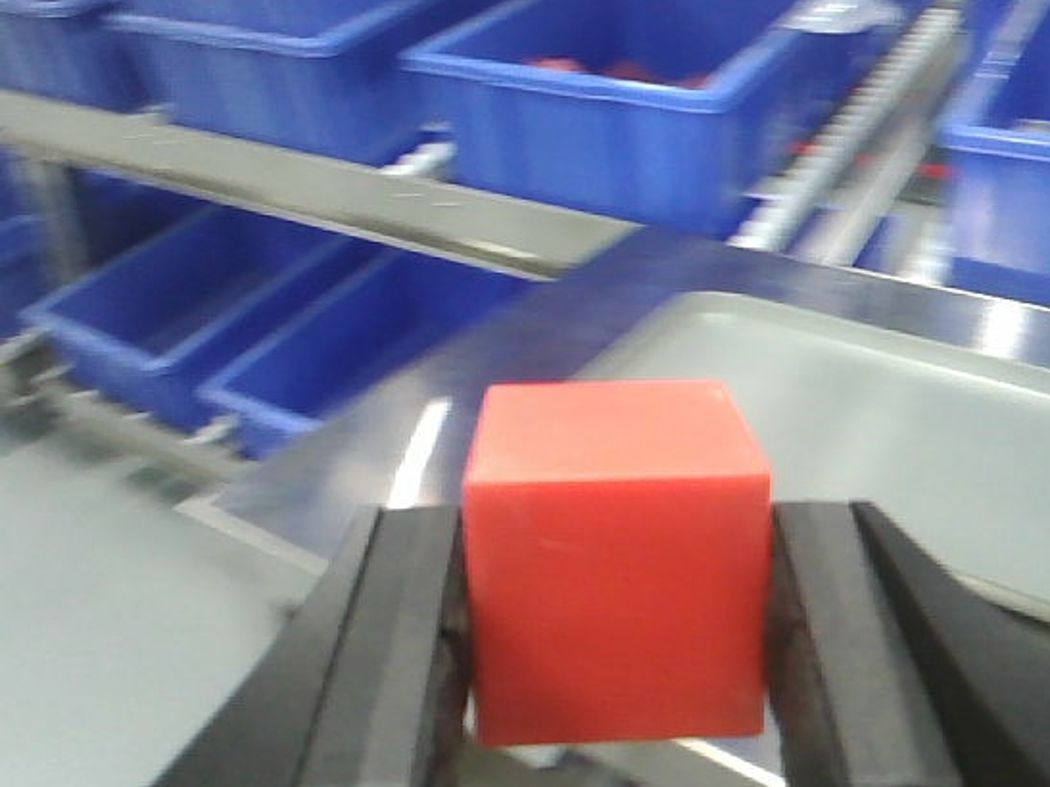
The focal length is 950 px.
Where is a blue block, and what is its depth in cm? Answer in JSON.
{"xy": [143, 329], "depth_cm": 175.1}
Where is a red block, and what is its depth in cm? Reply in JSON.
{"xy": [620, 515], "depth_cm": 10.4}
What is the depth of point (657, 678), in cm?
11.1
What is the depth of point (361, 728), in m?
0.079
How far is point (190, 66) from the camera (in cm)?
112.9
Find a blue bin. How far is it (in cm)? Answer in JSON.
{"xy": [1043, 150], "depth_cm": 70.5}
